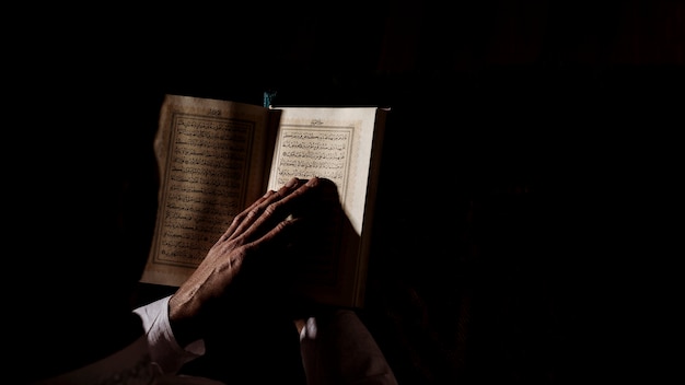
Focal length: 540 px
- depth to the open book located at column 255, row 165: 65.6 cm
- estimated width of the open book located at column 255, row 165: 26.0 cm
